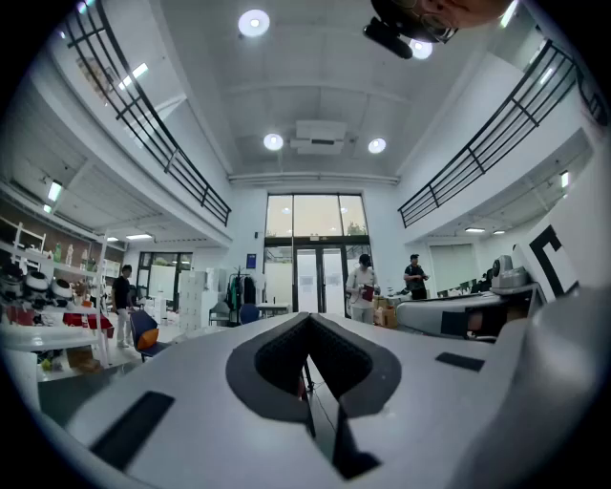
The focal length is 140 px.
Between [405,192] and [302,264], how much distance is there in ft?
14.872

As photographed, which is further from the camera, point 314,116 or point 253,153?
point 253,153

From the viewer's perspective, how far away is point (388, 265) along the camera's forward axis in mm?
4301

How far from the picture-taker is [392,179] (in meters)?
4.863

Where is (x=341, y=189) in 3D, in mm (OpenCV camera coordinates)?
(1239, -1979, 5132)

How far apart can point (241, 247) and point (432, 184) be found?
6062 mm

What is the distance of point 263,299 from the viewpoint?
3805 mm

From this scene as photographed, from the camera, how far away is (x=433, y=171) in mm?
3144

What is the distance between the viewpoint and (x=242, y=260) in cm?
408.4

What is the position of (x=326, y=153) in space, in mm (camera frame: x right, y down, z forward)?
(620, -2938, 4281)

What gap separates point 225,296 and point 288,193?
4061mm

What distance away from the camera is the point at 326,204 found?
17.061 ft

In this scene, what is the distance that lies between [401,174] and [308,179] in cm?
361.7

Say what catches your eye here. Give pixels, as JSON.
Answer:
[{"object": "glass doors", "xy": [316, 266]}]

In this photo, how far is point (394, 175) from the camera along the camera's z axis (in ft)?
16.236

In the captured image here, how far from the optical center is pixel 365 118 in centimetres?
339.3

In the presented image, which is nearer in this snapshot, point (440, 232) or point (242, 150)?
point (440, 232)

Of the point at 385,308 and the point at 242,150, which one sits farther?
the point at 242,150
